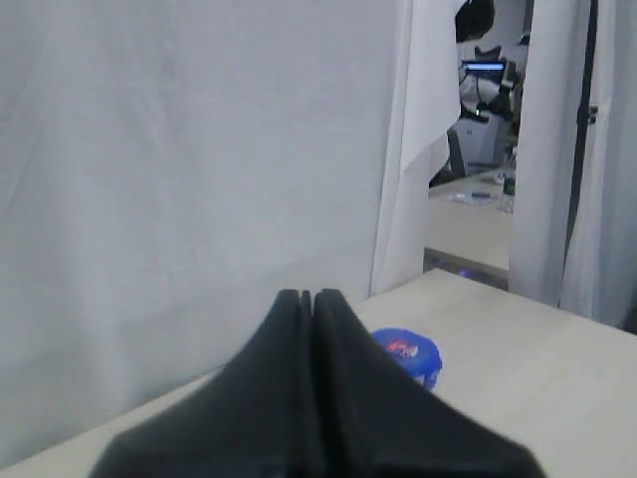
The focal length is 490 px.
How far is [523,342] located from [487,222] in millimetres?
768

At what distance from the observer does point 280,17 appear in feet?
2.474

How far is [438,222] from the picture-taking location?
1.597 meters

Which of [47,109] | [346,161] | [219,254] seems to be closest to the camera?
[47,109]

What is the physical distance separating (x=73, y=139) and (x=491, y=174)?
6.450 feet

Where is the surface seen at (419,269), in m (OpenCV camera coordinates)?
(0.253, 0.130, 1.202)

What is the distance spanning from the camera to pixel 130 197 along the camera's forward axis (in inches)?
26.17

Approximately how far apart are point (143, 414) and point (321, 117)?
21.77 inches

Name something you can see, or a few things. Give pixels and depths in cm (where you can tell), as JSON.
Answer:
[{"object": "curtain", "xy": [426, 90], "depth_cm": 91.6}, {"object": "lid", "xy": [407, 353]}]

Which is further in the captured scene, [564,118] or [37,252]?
[564,118]

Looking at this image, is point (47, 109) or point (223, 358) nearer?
point (47, 109)

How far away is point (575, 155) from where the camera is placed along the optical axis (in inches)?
41.12

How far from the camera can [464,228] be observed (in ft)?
5.024

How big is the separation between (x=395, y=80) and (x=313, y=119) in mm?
206

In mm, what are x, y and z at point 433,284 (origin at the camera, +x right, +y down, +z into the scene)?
(271, 157, 1132)

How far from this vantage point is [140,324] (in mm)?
715

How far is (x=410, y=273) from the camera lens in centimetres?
117.9

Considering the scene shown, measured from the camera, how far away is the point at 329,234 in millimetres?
966
